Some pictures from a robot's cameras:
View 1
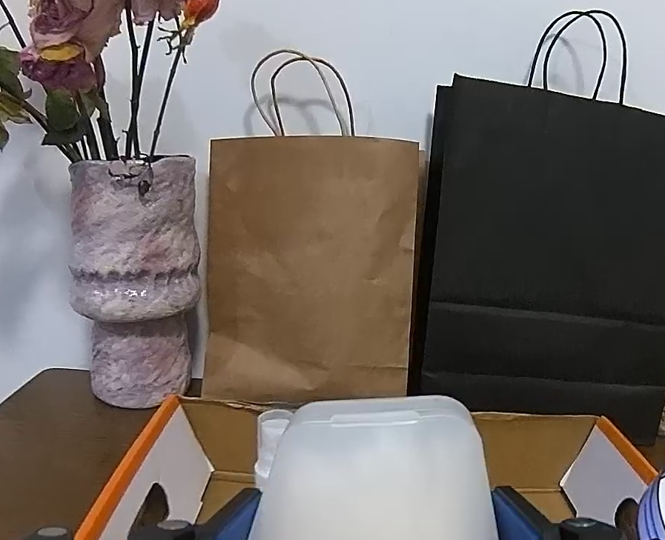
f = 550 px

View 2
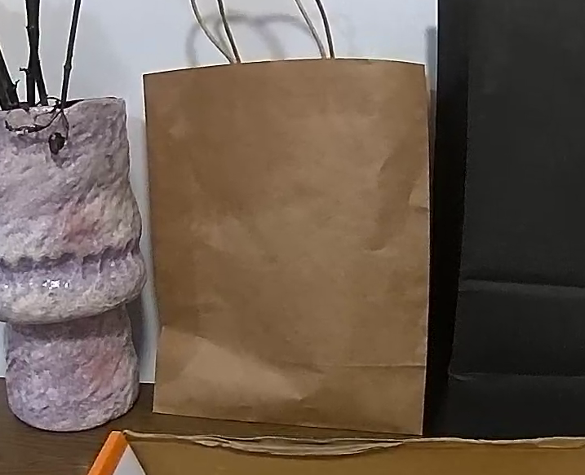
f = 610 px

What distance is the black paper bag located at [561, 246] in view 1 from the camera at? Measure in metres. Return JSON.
{"estimate_m": 0.463}
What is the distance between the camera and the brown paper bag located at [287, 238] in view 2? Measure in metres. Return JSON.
{"estimate_m": 0.431}
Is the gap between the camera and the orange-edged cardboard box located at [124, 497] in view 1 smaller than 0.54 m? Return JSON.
{"estimate": true}
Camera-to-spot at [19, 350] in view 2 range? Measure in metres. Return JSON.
{"estimate_m": 0.415}
